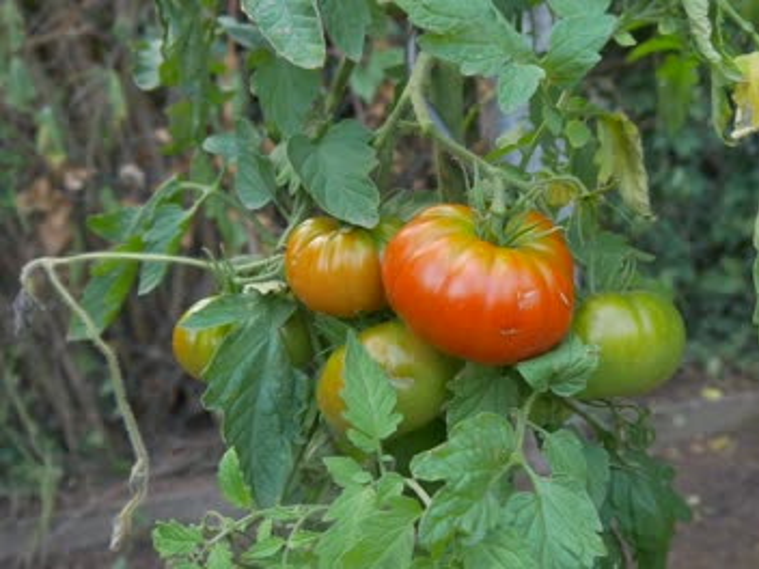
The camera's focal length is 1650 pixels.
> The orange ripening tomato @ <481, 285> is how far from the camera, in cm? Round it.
71 cm
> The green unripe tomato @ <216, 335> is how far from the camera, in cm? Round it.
84 cm
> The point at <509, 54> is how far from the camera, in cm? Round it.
71 cm
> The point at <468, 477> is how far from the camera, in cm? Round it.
67 cm
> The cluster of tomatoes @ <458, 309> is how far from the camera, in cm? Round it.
71 cm
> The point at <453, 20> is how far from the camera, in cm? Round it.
70 cm
